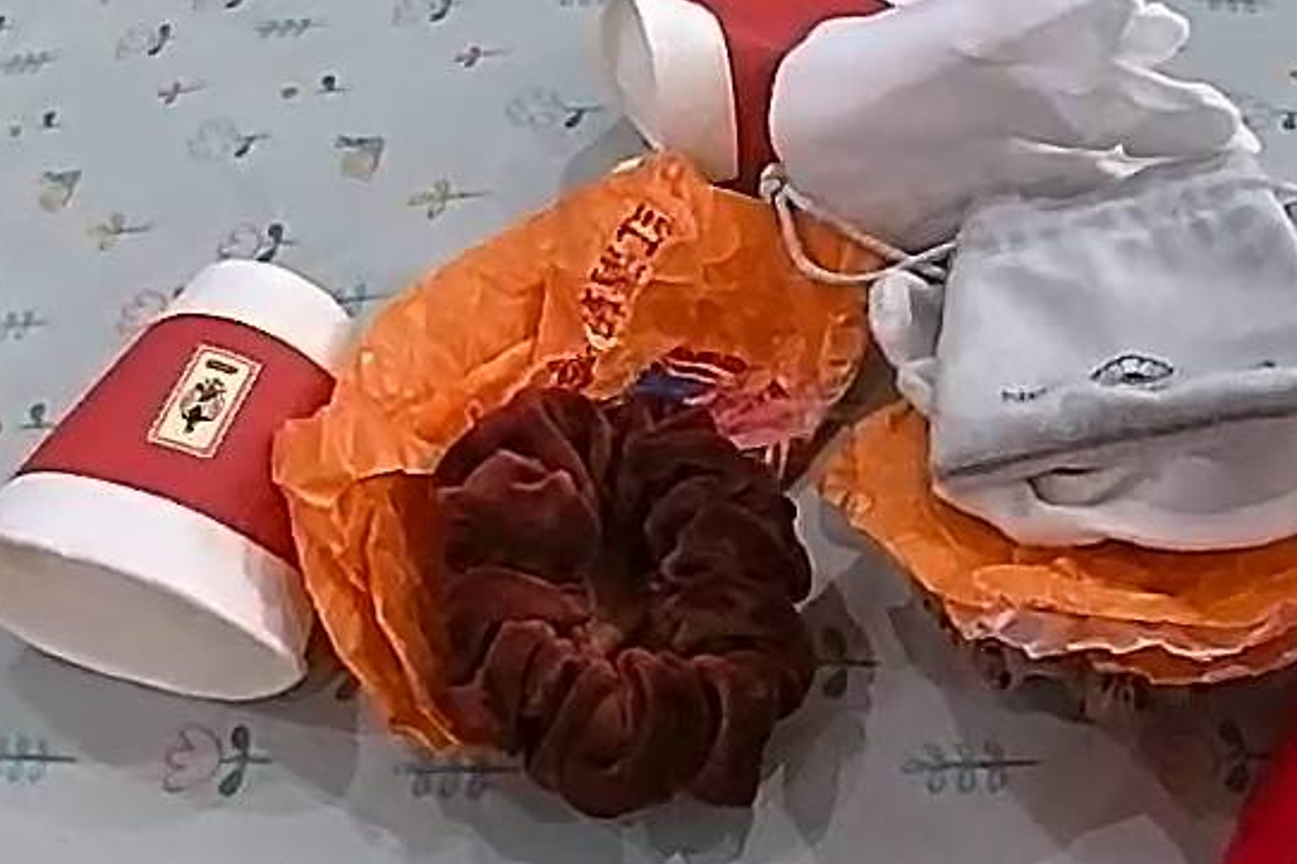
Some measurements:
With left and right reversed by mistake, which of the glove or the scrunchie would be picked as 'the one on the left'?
the glove
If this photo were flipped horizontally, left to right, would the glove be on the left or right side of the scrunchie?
left
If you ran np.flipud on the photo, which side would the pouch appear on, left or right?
right
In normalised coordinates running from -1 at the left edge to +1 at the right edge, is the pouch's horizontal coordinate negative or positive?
positive
